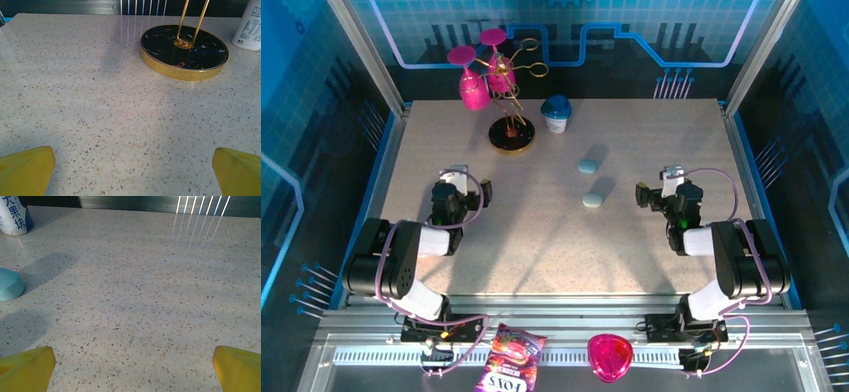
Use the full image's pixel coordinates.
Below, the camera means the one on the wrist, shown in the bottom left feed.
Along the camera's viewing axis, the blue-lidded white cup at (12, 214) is 298 millimetres out.
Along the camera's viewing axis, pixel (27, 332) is 183 millimetres out.
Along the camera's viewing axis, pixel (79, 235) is 330 millimetres out.
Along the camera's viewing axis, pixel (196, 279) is 241 millimetres out.
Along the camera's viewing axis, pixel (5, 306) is 207 millimetres out.
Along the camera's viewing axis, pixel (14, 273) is 213 millimetres out.
